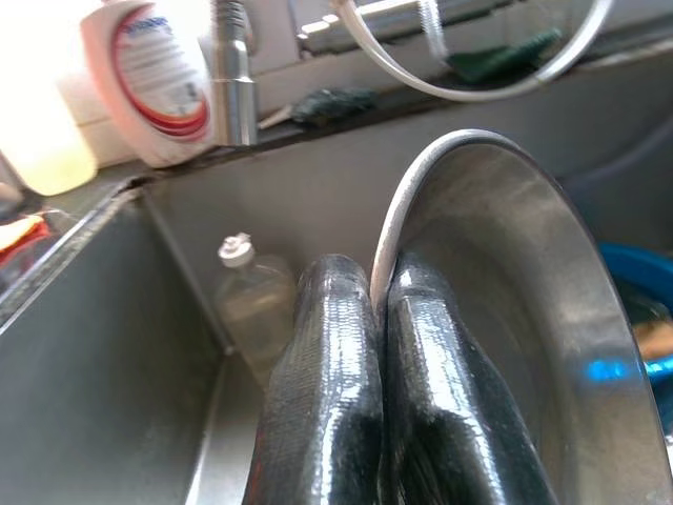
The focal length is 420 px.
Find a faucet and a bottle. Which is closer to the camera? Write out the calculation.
Faucet: at (235, 95), depth ≈ 20.6 cm
Bottle: at (148, 68), depth ≈ 34.4 cm
Comparison: 20.6 < 34.4
Closer: faucet
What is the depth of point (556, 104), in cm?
36.2
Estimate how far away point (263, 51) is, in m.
0.39
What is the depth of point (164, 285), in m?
0.39
